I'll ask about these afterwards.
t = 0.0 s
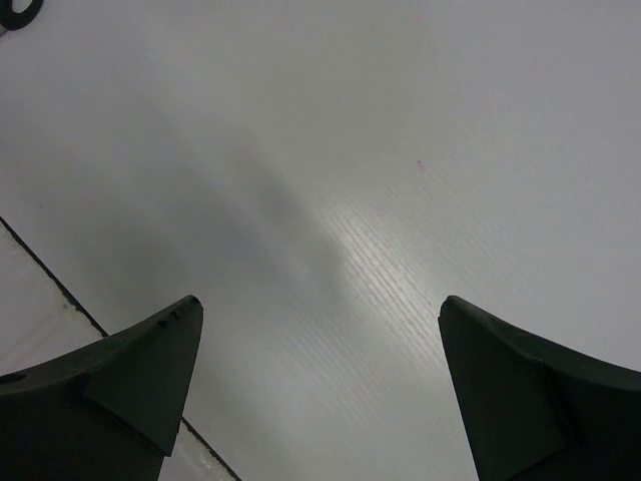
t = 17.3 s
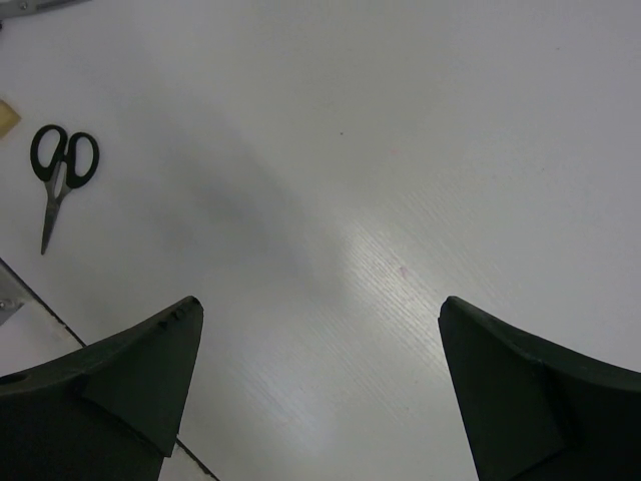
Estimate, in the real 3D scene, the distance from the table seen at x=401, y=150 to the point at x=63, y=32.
12.7 in
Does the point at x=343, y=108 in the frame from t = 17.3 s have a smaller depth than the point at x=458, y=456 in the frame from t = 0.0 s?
no
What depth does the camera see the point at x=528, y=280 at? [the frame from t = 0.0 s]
12.2 in
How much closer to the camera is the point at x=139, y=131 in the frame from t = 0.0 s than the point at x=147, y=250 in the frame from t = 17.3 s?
2.9 in
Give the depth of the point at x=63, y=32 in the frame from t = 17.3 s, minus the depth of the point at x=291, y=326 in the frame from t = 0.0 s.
2.1 in
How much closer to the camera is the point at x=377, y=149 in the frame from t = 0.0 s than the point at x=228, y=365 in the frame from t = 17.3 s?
2.6 in
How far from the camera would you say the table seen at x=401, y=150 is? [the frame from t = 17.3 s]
14.3 in
